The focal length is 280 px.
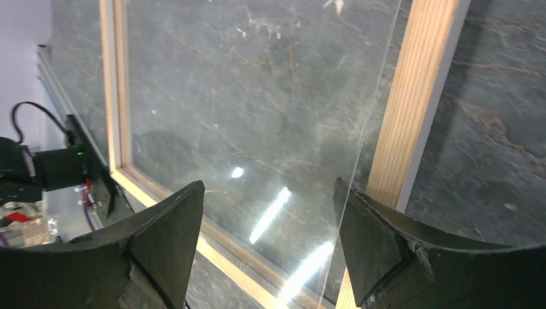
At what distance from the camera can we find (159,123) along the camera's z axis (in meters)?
0.29

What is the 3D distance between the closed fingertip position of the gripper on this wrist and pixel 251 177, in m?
0.06

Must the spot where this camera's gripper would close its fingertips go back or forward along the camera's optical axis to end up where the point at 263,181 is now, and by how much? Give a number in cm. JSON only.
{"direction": "forward", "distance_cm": 5.4}

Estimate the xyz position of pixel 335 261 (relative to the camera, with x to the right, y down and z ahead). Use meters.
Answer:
(0.040, 0.066, 0.174)

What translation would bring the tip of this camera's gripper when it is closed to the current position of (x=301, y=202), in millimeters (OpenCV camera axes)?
(21, 14, 34)

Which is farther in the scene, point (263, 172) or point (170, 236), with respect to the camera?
point (263, 172)

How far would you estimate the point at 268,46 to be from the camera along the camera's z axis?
18.0 centimetres

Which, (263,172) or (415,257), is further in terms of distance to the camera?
(263,172)

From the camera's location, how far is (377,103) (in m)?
0.14

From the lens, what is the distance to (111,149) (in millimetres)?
345

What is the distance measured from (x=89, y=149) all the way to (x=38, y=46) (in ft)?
1.03

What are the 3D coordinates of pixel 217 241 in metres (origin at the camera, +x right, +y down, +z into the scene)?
(-0.048, 0.075, 0.244)

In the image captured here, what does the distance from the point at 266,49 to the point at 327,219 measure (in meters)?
0.12

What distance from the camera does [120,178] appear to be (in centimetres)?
34.3

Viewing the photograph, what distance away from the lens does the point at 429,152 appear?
129 mm

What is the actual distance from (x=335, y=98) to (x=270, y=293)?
0.14 metres

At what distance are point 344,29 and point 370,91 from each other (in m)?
0.04

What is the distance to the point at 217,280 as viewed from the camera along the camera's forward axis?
26.6 centimetres

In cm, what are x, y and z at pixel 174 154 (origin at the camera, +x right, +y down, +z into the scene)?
(-9.8, -0.1, 28.1)

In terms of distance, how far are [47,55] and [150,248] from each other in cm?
64.3

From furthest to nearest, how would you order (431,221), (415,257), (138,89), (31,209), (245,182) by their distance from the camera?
(31,209)
(138,89)
(245,182)
(431,221)
(415,257)

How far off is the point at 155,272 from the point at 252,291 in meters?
0.14

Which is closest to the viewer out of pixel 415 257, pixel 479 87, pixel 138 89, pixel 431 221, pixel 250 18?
pixel 415 257

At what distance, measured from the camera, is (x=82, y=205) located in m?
0.51

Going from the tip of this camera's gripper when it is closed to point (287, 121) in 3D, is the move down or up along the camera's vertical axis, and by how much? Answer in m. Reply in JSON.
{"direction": "up", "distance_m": 0.038}

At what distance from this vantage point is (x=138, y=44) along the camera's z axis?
0.29 m
